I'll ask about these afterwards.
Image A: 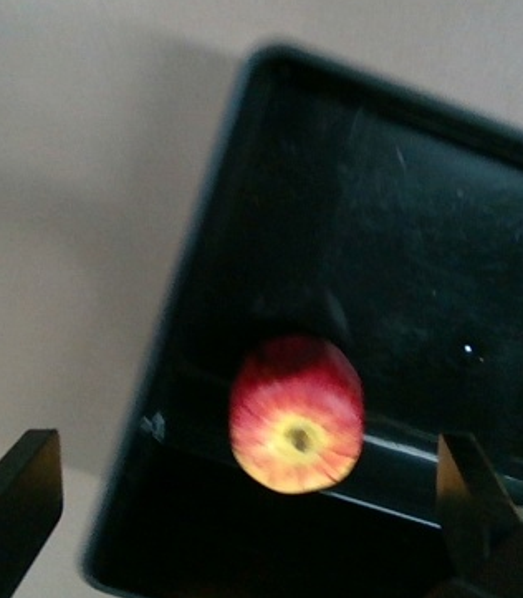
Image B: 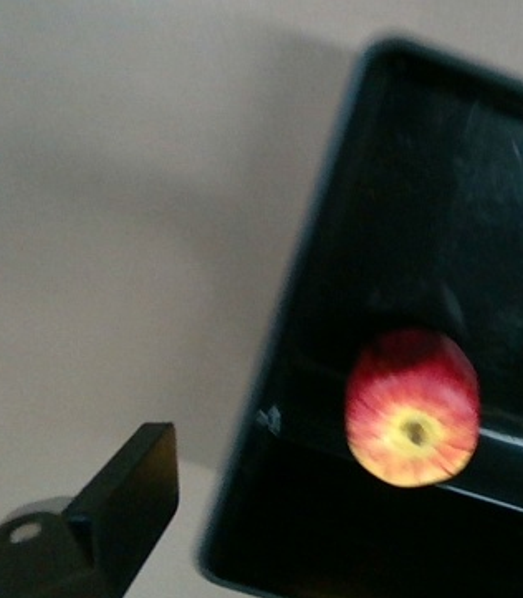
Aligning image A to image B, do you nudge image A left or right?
right

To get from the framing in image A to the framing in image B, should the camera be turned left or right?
left

